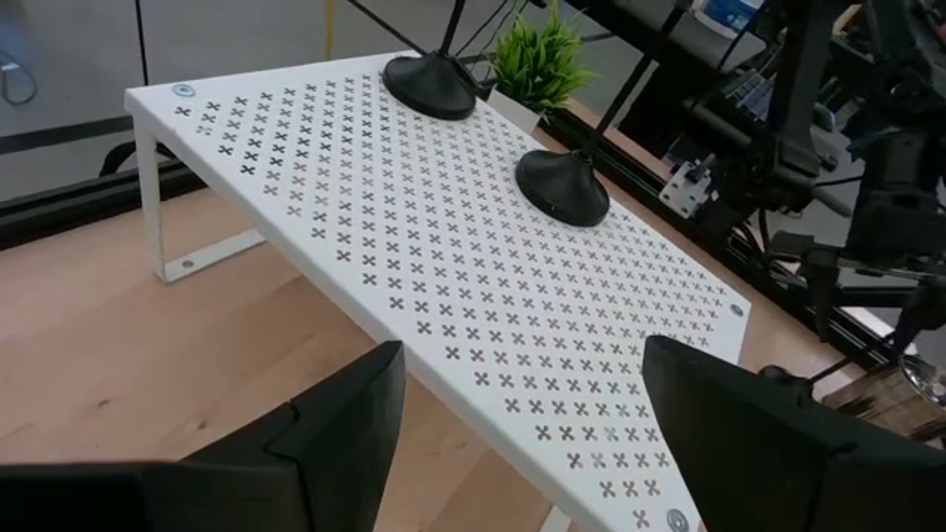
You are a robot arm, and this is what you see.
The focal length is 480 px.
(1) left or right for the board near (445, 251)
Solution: The answer is left.
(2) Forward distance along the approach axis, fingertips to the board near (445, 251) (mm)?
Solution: Roughly 132mm ahead of the tips.
